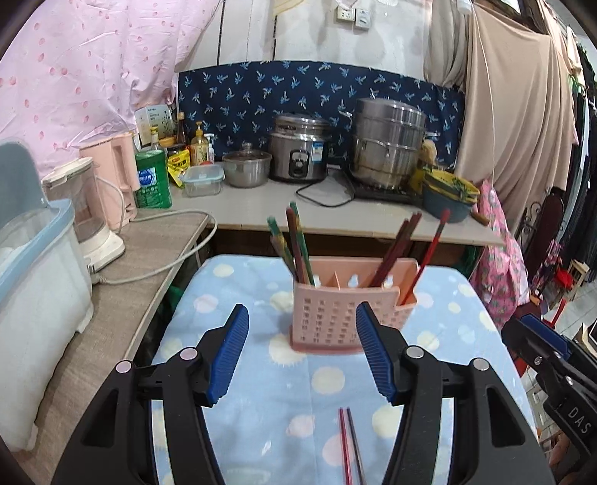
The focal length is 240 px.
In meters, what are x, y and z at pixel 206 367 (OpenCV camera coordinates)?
(-0.032, 0.044, 0.070)

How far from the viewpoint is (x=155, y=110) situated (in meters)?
0.78

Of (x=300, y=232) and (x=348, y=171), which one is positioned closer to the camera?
(x=300, y=232)

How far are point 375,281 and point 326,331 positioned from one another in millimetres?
101

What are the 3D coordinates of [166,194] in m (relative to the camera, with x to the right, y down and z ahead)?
(-0.409, -0.147, 0.640)

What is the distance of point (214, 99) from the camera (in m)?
0.94

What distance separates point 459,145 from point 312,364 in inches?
46.63

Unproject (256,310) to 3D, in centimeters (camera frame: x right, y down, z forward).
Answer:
(-7.8, 12.6, 42.3)

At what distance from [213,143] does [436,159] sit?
3.692 ft

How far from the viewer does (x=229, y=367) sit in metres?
0.08

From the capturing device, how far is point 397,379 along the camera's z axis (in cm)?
6.4

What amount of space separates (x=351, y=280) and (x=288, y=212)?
17.8 centimetres

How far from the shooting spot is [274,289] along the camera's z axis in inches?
18.59

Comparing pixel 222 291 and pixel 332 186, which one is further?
pixel 332 186

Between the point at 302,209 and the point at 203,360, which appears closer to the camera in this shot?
the point at 203,360

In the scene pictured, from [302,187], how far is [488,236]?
749 mm

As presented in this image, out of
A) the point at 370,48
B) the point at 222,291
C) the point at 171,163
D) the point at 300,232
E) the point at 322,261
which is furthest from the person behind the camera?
the point at 370,48

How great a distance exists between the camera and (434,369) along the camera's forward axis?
0.06 m

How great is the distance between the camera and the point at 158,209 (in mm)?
603

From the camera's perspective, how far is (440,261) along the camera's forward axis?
838 millimetres

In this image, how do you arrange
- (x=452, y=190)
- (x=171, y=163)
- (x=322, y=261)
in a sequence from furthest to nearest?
(x=171, y=163)
(x=452, y=190)
(x=322, y=261)

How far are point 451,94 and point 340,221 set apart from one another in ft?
3.21

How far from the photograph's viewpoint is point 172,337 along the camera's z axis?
0.35 meters
